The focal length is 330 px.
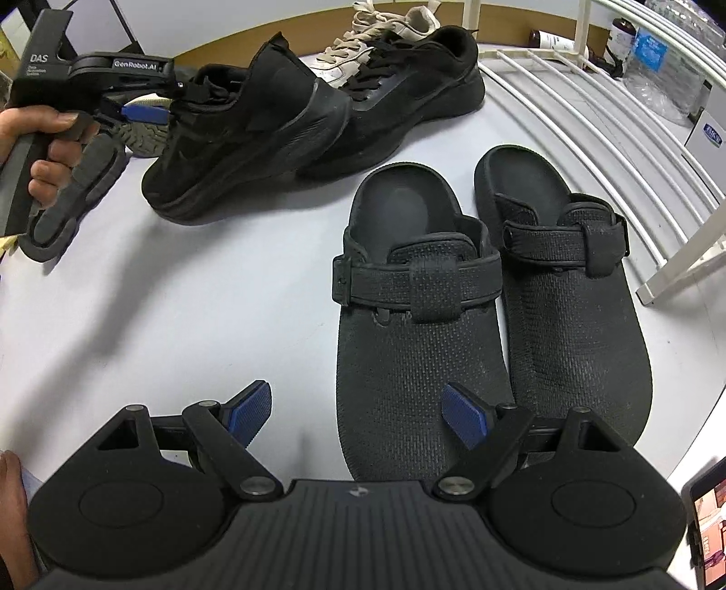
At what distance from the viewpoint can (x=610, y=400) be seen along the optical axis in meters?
0.159

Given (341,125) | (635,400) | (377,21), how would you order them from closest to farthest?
1. (635,400)
2. (341,125)
3. (377,21)

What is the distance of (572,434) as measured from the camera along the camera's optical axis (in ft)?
0.235

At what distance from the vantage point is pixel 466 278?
0.541 ft

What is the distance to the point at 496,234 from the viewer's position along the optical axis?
0.243 meters

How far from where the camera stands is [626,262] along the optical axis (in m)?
0.250

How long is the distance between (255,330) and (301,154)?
0.151m

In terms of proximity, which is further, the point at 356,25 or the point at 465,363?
the point at 356,25

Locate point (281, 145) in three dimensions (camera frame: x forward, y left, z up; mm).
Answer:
(230, 58, 122)

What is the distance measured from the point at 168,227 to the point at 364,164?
248mm

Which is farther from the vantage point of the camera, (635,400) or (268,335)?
(268,335)

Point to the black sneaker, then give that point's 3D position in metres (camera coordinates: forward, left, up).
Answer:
[245,136], at (0.222, 0.085, 0.129)

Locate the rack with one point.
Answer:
[590,118]

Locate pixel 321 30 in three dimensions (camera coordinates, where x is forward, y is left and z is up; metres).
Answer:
(0.457, 0.066, 0.501)

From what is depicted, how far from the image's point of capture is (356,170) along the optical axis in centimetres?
33.7

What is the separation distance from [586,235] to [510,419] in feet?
0.452

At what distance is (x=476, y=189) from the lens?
0.959 feet

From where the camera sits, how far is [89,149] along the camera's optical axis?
1.240 feet

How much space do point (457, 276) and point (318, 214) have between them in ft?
0.656
